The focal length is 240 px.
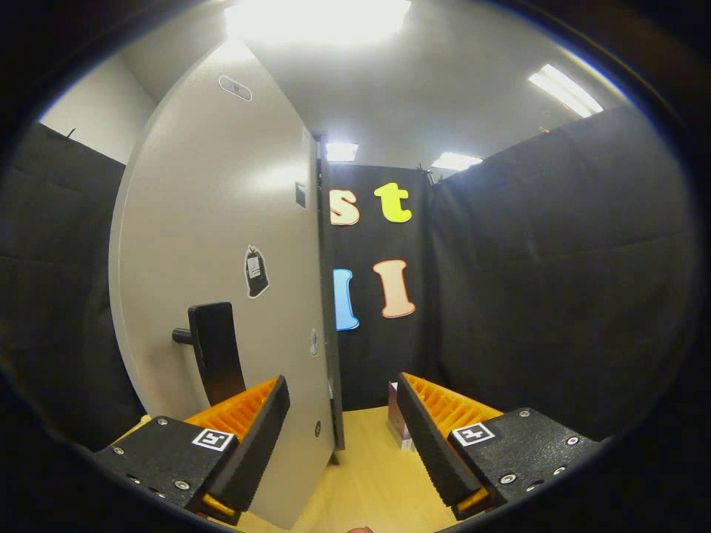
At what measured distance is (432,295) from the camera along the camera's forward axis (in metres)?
1.21

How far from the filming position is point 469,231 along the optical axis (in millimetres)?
1082

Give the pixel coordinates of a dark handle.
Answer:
[215, 351]

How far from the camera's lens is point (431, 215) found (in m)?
1.33

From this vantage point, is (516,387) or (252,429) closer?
(252,429)

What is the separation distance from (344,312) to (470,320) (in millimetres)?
606

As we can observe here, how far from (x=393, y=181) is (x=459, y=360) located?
46.90 inches

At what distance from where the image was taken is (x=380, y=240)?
1.28 meters

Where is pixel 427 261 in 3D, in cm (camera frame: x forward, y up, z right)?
(126.5, 3.2, 38.8)

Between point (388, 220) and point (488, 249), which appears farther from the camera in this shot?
point (388, 220)

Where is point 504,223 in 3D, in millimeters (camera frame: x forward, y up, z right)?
(917, 225, 661)

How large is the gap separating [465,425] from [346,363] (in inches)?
44.07

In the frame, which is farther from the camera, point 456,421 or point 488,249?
point 488,249

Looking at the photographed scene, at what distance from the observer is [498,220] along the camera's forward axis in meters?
0.95

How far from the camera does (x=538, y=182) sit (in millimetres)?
758

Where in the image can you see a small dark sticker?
[256, 271]

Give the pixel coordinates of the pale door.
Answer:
(212,243)

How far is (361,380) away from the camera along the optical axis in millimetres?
1075

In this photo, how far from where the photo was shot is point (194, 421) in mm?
71

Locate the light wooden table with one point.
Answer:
(368, 474)

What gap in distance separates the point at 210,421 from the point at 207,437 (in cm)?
2.3
